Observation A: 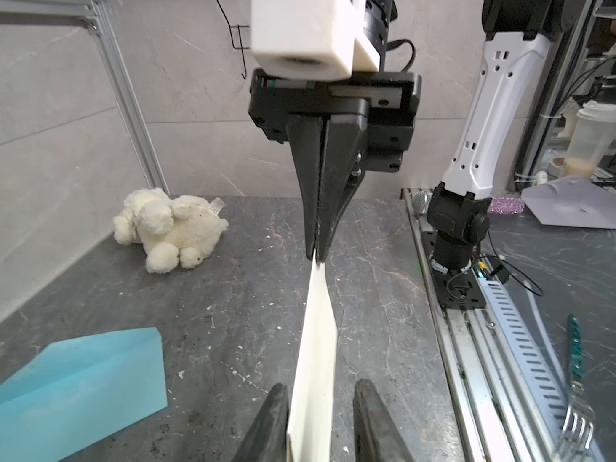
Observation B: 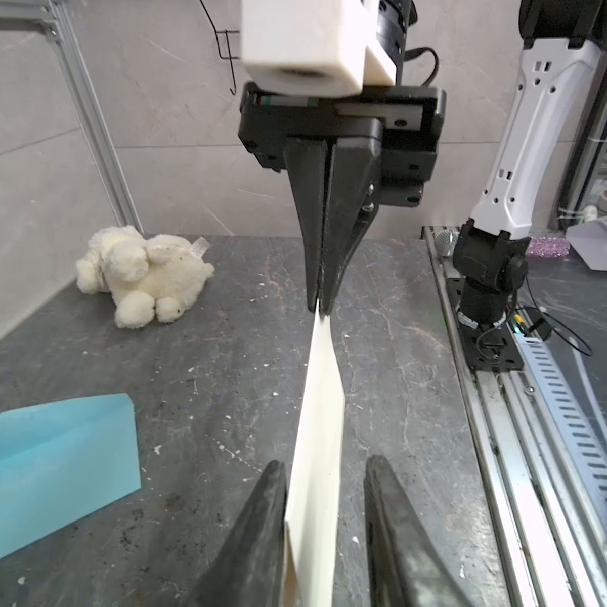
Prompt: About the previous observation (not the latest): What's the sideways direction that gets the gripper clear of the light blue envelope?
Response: Right.

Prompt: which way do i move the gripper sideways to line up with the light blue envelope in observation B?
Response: Left.

